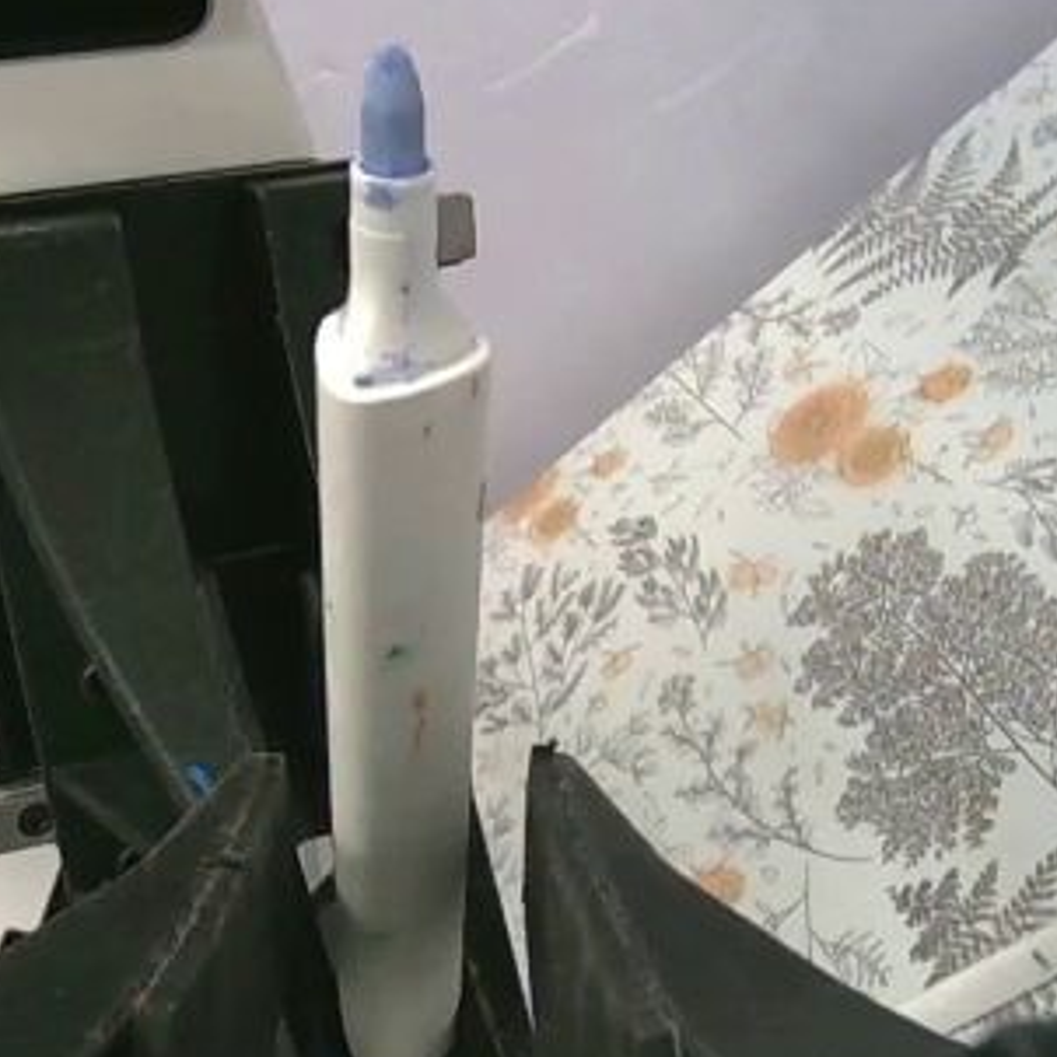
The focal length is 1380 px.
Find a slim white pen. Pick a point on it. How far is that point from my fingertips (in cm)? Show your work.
Where the fingertips would meet: at (408, 787), depth: about 14.9 cm
Slim white pen: at (400, 351), depth: about 11.0 cm
Ahead = object depth - fingertip depth = 11.0 - 14.9 = -3.9 cm
Right of the fingertips: about 0.0 cm
Down from the fingertips: about -4.0 cm
Total distance = sqrt(ahead^2 + right^2 + down^2) = sqrt((-3.9)^2 + 0.0^2 + (-4.0)^2) = 5.6 cm
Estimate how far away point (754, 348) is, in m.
0.631
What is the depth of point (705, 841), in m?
0.470
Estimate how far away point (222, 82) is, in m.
0.185
